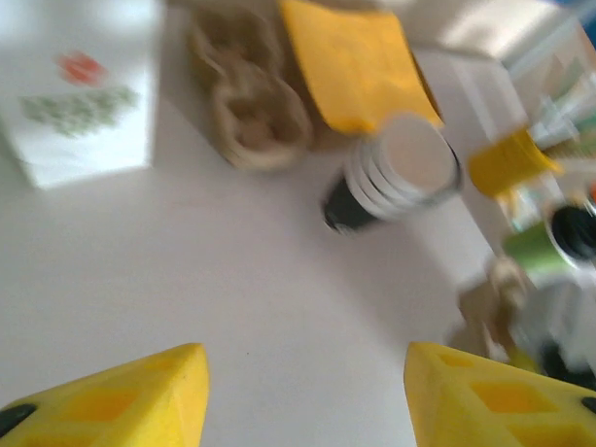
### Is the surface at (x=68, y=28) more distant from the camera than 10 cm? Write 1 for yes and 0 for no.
1

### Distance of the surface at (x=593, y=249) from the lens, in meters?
0.485 m, roughly.

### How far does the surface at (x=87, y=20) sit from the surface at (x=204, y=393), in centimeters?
That's roughly 23.5 cm.

